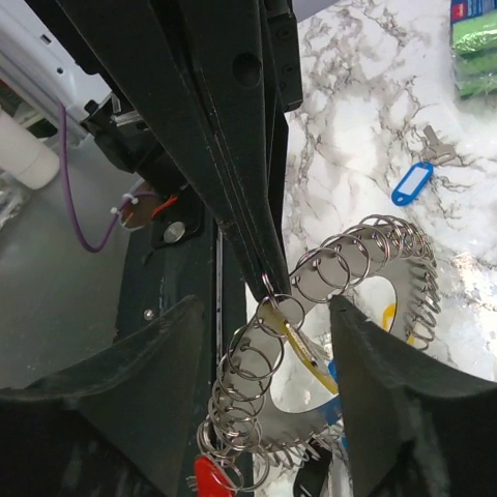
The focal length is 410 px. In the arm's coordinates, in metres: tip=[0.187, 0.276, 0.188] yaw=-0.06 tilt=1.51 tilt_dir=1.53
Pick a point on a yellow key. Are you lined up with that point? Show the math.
Yellow key: pixel (312, 350)
Going straight down, the gripper lands at: (264, 304)
Gap right in the picture ≈ 0.008 m
Gap up in the picture ≈ -0.009 m
Picture right, in the arm's axes = (cos(yaw), sin(yaw)) = (cos(-0.06), sin(-0.06)) = (0.998, -0.060)
Picture up, in the arm's axes = (-sin(yaw), cos(yaw)) = (0.060, 0.998)
Move = gap right × picture right + gap up × picture up = 0.008 × (0.998, -0.060) + (-0.009) × (0.060, 0.998) = (0.007, -0.009) m
Goal = tip + move = (0.187, 0.276) + (0.007, -0.009) = (0.194, 0.267) m
Distance to move = √(0.007² + (-0.009)²) = 0.011 m
Lined up (within 0.02 m)? 0.011 < 0.02, so yes
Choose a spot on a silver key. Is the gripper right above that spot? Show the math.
Silver key: pixel (434, 141)
Going straight down, the gripper lands at: (264, 304)
Gap right in the picture ≈ 0.092 m
Gap up in the picture ≈ 0.237 m
Picture right, in the arm's axes = (cos(yaw), sin(yaw)) = (cos(-0.06), sin(-0.06)) = (0.998, -0.060)
Picture up, in the arm's axes = (-sin(yaw), cos(yaw)) = (0.060, 0.998)
Move = gap right × picture right + gap up × picture up = 0.092 × (0.998, -0.060) + 0.237 × (0.060, 0.998) = (0.106, 0.231) m
Goal = tip + move = (0.187, 0.276) + (0.106, 0.231) = (0.293, 0.507) m
Distance to move = √(0.106² + 0.231²) = 0.254 m
Lined up (within 0.02 m)? 0.254 ≥ 0.02, so no
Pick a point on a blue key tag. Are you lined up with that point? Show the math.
Blue key tag: pixel (411, 182)
Going straight down, the gripper lands at: (264, 304)
Gap right in the picture ≈ 0.062 m
Gap up in the picture ≈ 0.192 m
Picture right, in the arm's axes = (cos(yaw), sin(yaw)) = (cos(-0.06), sin(-0.06)) = (0.998, -0.060)
Picture up, in the arm's axes = (-sin(yaw), cos(yaw)) = (0.060, 0.998)
Move = gap right × picture right + gap up × picture up = 0.062 × (0.998, -0.060) + 0.192 × (0.060, 0.998) = (0.073, 0.188) m
Goal = tip + move = (0.187, 0.276) + (0.073, 0.188) = (0.260, 0.464) m
Distance to move = √(0.073² + 0.188²) = 0.202 m
Lined up (within 0.02 m)? 0.202 ≥ 0.02, so no
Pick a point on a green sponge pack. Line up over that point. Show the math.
Green sponge pack: pixel (496, 41)
Going straight down, the gripper lands at: (264, 304)
Gap right in the picture ≈ 0.158 m
Gap up in the picture ≈ 0.268 m
Picture right, in the arm's axes = (cos(yaw), sin(yaw)) = (cos(-0.06), sin(-0.06)) = (0.998, -0.060)
Picture up, in the arm's axes = (-sin(yaw), cos(yaw)) = (0.060, 0.998)
Move = gap right × picture right + gap up × picture up = 0.158 × (0.998, -0.060) + 0.268 × (0.060, 0.998) = (0.174, 0.258) m
Goal = tip + move = (0.187, 0.276) + (0.174, 0.258) = (0.361, 0.534) m
Distance to move = √(0.174² + 0.258²) = 0.311 m
Lined up before moving (within 0.02 m)? 0.311 ≥ 0.02, so no
